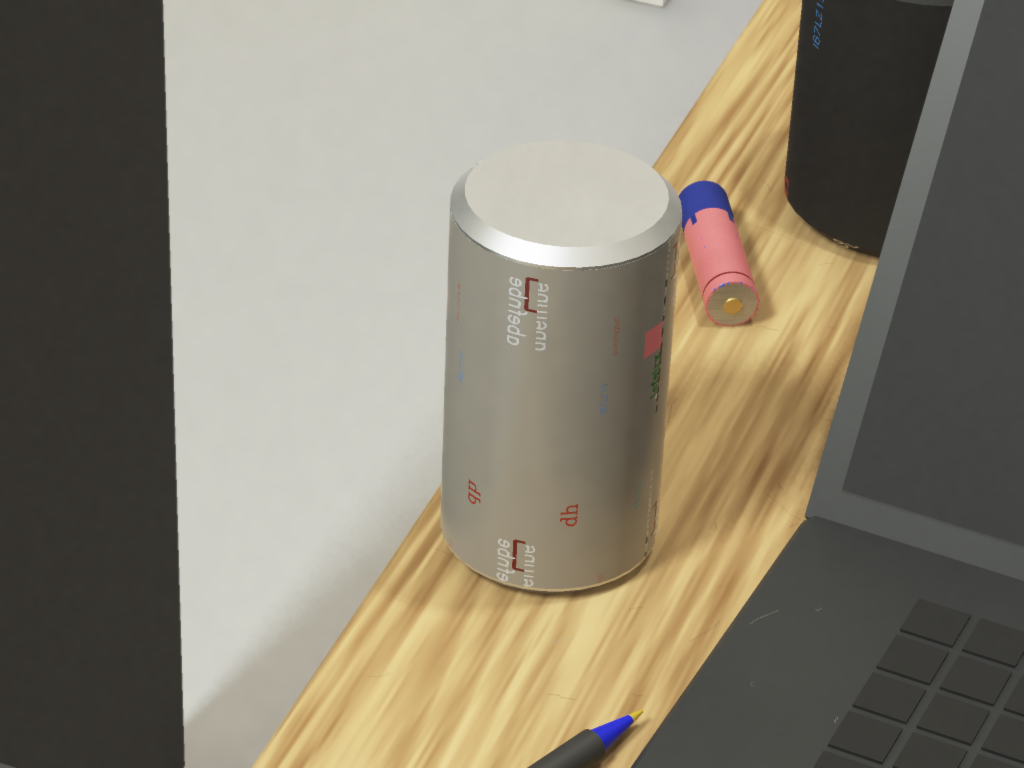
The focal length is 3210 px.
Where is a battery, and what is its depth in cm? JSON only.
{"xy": [717, 254], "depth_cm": 108.0}
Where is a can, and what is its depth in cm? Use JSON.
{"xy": [557, 363], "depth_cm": 90.2}
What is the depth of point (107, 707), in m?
1.661
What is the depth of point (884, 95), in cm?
107.3
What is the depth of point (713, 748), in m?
0.882
